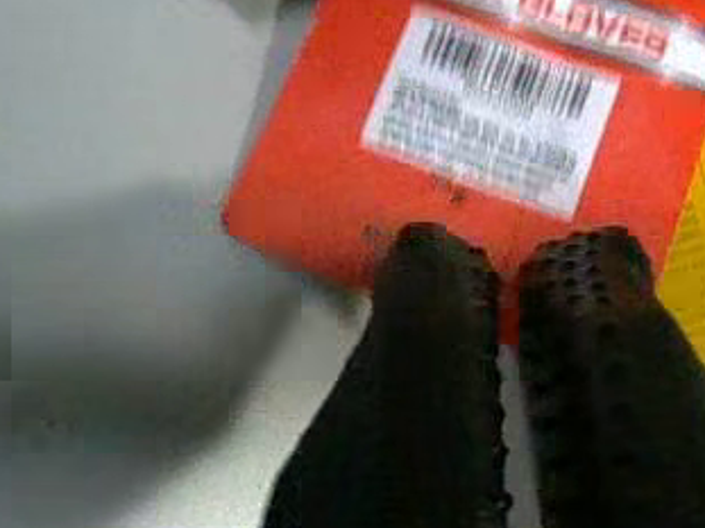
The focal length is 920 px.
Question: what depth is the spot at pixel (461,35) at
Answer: approximately 0.11 m

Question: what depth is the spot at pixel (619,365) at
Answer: approximately 0.07 m

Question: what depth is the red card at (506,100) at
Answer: approximately 0.11 m

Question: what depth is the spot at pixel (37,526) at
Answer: approximately 0.10 m

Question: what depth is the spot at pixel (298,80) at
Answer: approximately 0.11 m

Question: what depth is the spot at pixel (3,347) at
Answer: approximately 0.10 m

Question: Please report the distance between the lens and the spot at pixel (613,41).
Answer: approximately 0.11 m

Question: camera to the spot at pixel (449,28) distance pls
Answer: approximately 0.12 m

